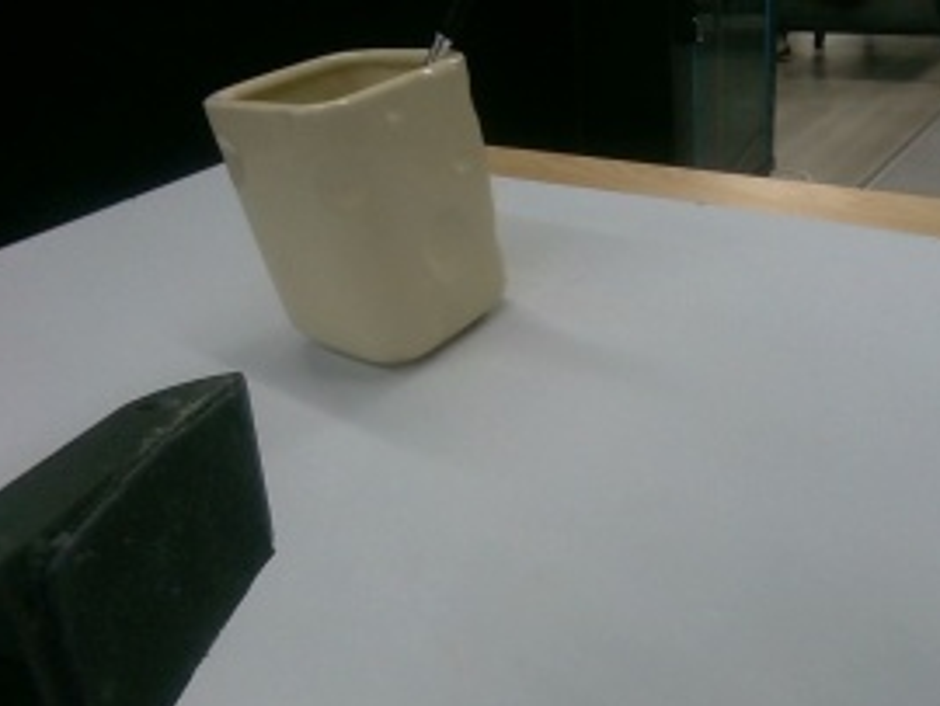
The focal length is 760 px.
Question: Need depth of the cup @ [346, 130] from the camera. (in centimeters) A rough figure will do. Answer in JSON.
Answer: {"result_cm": 26}

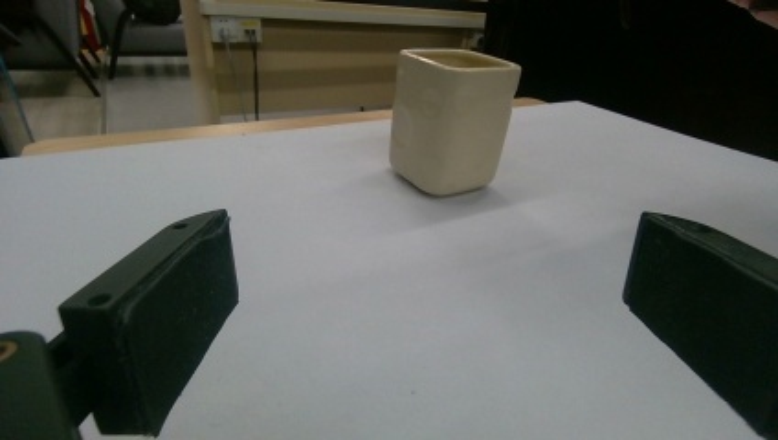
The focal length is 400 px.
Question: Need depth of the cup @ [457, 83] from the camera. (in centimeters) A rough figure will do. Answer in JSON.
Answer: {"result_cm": 29}

